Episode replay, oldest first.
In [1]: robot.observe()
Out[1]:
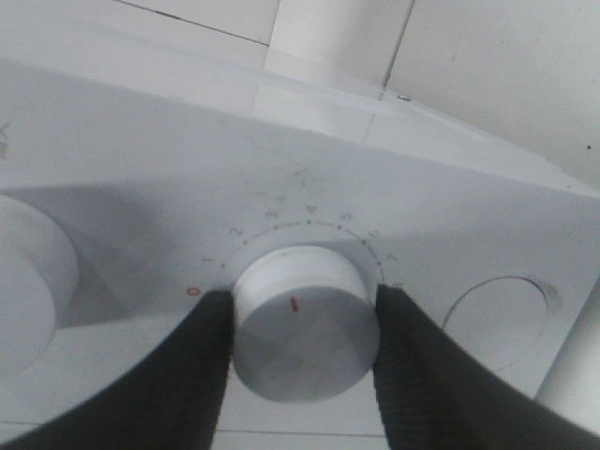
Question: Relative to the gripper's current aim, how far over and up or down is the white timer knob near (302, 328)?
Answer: right by 0.0 cm, then up by 0.8 cm

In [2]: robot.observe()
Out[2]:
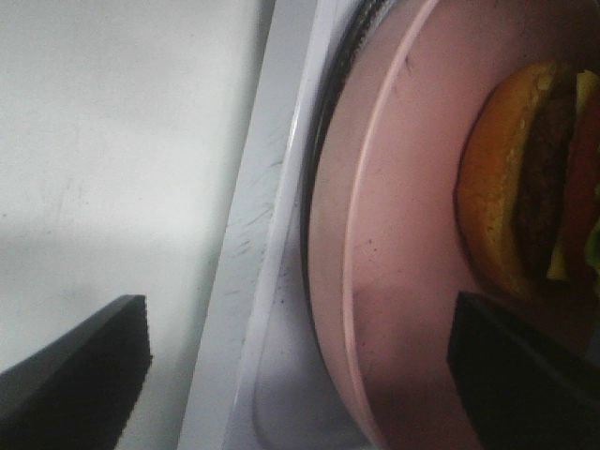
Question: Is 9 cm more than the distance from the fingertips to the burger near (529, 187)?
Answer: no

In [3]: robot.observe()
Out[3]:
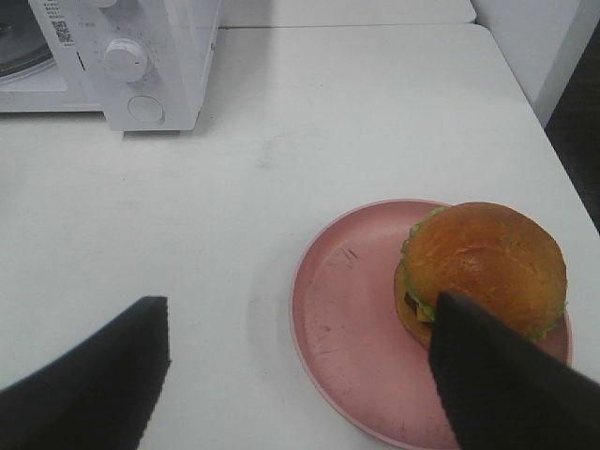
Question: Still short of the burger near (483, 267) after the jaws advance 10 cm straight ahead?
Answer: yes

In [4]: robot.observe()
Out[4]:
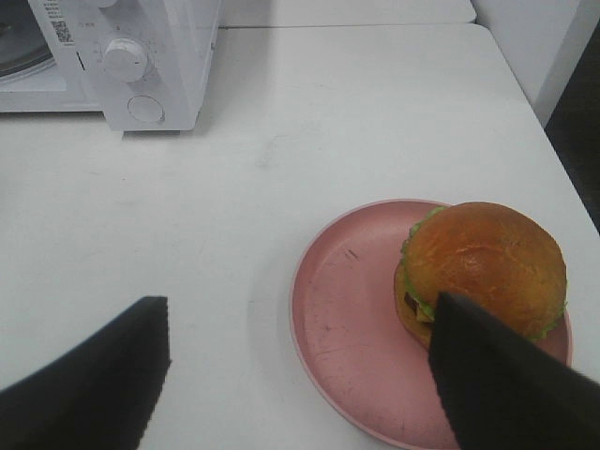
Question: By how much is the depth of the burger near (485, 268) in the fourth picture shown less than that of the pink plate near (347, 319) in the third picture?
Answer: 8.0 cm

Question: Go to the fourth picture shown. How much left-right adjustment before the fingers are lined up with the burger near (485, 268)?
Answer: right by 12.0 cm

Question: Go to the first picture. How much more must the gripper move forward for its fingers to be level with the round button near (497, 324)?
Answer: roughly 1.9 cm

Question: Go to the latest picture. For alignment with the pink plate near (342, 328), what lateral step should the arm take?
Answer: right by 3.8 cm

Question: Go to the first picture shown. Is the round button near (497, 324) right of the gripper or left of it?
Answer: right

